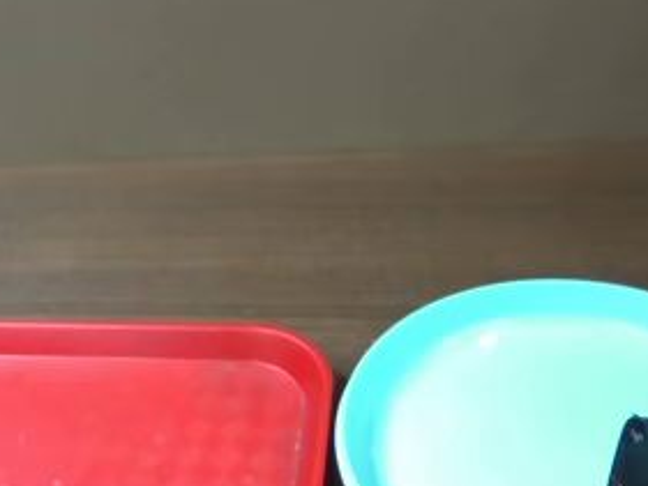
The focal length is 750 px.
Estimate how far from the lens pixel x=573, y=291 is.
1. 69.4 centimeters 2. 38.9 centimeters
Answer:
2.
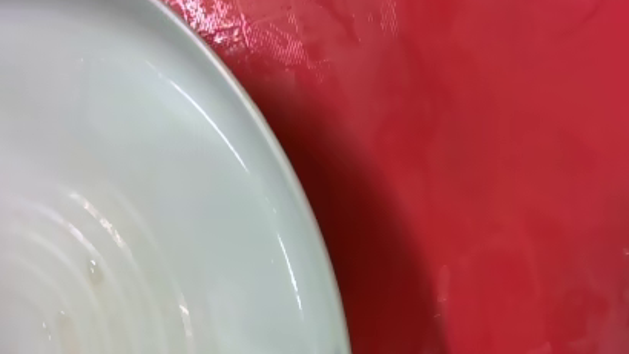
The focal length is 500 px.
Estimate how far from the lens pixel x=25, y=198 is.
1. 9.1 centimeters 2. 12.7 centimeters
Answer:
2.
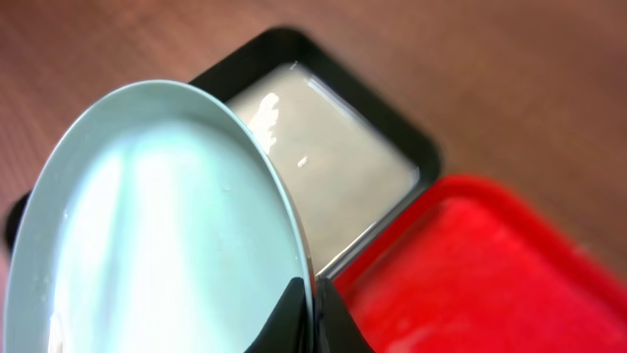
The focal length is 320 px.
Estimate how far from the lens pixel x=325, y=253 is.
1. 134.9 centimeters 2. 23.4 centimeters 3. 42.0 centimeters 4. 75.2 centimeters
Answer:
2.
